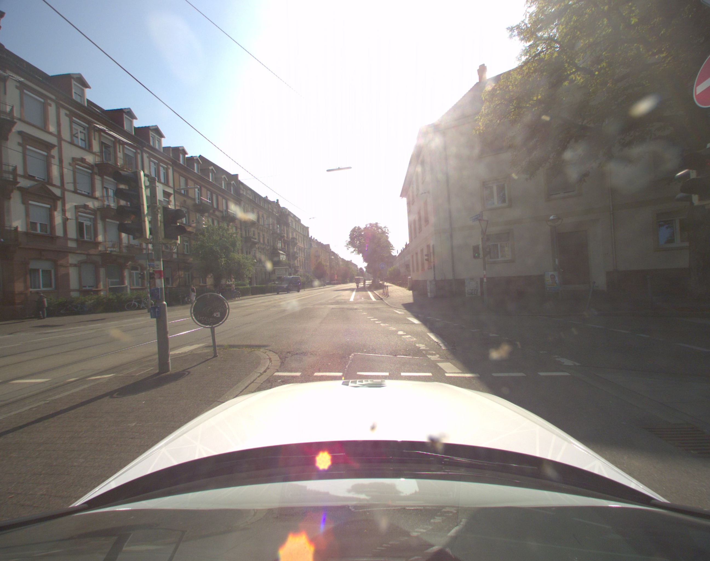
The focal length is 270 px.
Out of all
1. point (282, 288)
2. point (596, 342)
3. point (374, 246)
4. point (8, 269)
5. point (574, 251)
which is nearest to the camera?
point (596, 342)

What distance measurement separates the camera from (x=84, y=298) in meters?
18.7

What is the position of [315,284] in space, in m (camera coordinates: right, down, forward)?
(-11.96, 1.38, 71.21)

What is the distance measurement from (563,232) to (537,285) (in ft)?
10.2

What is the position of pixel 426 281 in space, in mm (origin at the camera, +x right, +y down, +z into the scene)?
(4930, 186, 19717)

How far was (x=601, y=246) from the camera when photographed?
42.0 feet

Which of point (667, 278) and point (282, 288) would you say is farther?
point (282, 288)

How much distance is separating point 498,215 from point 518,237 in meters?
1.63

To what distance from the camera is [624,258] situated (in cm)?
1230

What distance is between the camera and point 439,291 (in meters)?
16.2

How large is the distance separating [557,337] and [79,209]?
30377mm

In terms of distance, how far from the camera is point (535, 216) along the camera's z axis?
14.0m

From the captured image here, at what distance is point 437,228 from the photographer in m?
16.2

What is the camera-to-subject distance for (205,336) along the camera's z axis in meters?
8.13

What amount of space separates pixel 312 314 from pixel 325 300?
8456 mm

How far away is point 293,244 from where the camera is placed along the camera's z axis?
7144 centimetres

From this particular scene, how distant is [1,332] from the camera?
40.9 feet

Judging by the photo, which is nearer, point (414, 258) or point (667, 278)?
point (667, 278)

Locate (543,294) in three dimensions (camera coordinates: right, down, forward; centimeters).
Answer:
(923, 77, 1339)

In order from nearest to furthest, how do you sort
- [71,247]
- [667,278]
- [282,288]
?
[667,278]
[71,247]
[282,288]

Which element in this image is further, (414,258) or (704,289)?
(414,258)

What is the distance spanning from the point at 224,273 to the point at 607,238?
1315 inches

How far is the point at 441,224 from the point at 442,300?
4.68 metres
